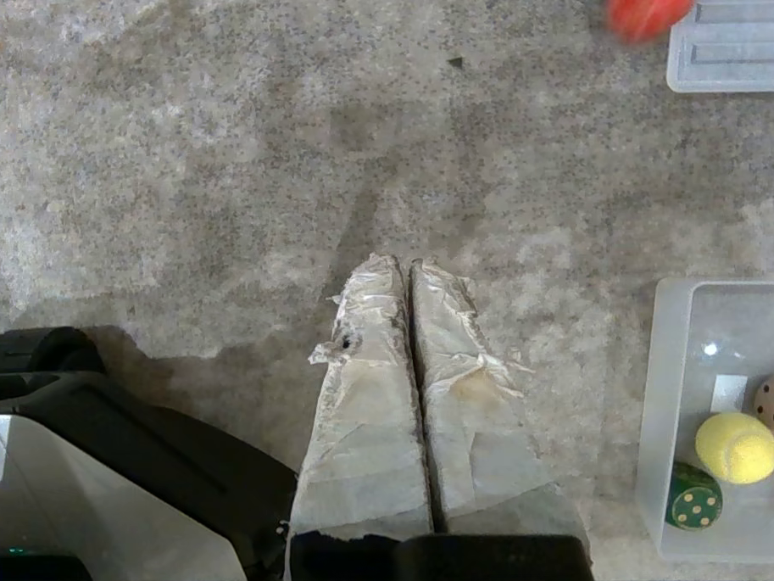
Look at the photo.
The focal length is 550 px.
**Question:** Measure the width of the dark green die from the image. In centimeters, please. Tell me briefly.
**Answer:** Looks like 5.2 cm.

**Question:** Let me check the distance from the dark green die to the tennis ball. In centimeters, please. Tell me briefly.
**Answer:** Just about 6.8 cm.

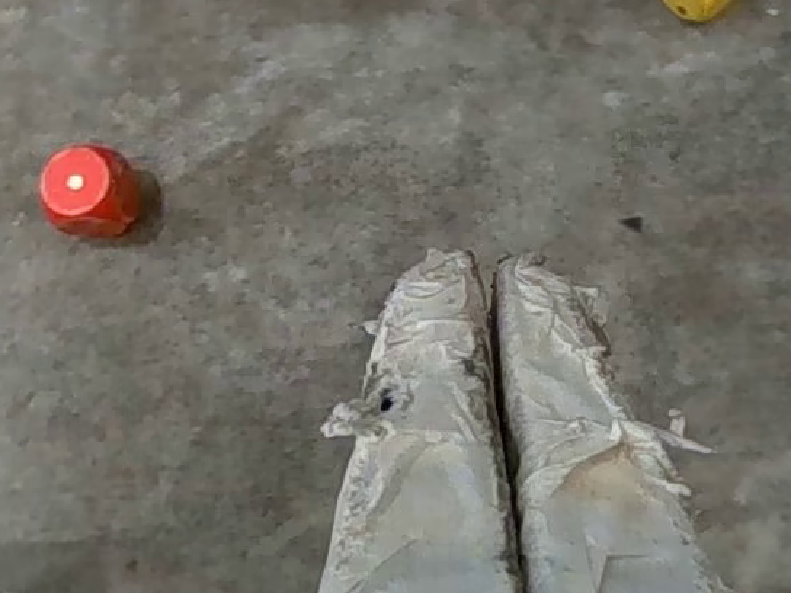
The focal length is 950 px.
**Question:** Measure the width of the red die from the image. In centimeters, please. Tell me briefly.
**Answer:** Looks like 6.5 cm.

